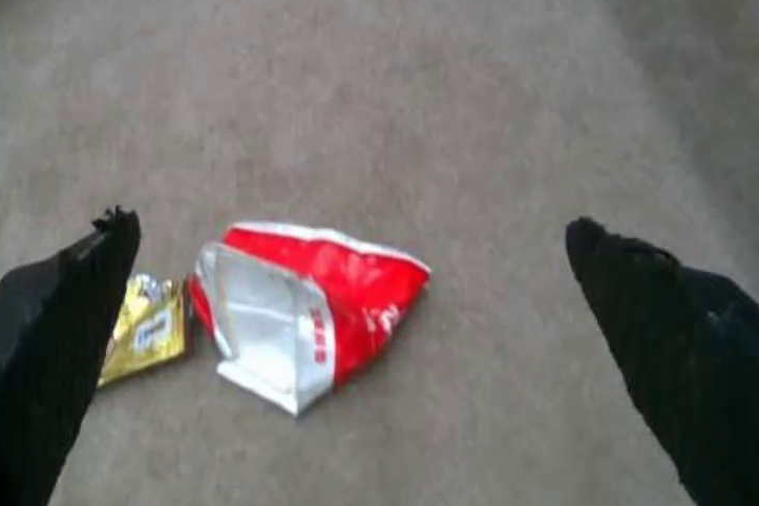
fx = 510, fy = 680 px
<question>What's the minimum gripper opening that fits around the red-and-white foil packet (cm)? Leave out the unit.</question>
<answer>12.3</answer>
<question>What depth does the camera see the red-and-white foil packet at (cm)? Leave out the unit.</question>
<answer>31.2</answer>
